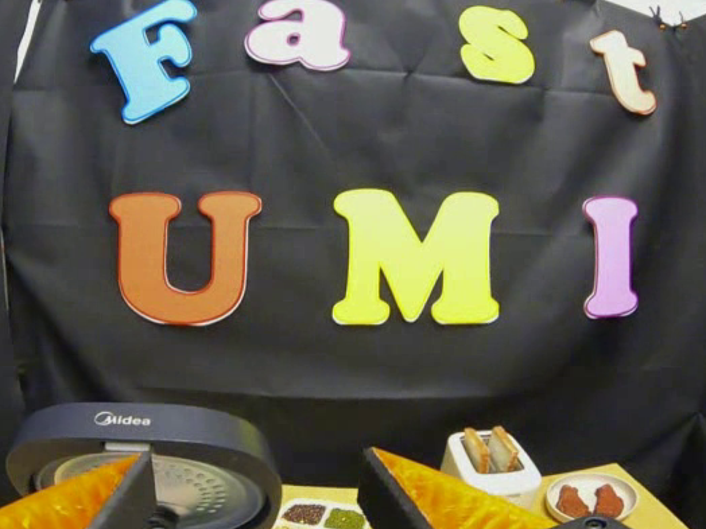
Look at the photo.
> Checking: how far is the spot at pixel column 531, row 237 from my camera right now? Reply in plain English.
About 861 mm.
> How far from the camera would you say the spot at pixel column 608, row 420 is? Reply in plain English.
810 mm from the camera.
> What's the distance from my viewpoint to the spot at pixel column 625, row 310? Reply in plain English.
The camera is 823 mm from the spot at pixel column 625, row 310.
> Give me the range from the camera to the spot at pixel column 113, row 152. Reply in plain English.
791 mm, roughly.
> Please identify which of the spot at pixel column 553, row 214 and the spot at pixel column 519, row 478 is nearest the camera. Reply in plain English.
The spot at pixel column 519, row 478 is closer to the camera.
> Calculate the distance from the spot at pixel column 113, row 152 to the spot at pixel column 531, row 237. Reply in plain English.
Roughly 914 mm.
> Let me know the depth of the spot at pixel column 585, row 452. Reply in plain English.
It's 808 mm away.
